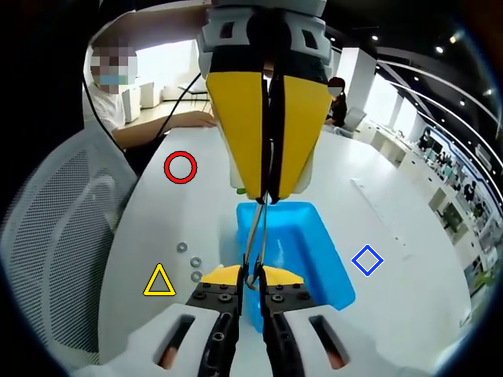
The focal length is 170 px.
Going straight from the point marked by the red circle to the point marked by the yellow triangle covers 10 in.
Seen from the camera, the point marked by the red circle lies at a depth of 14 in.
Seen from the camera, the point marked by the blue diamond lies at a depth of 9 in.
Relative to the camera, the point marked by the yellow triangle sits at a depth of 7 in.
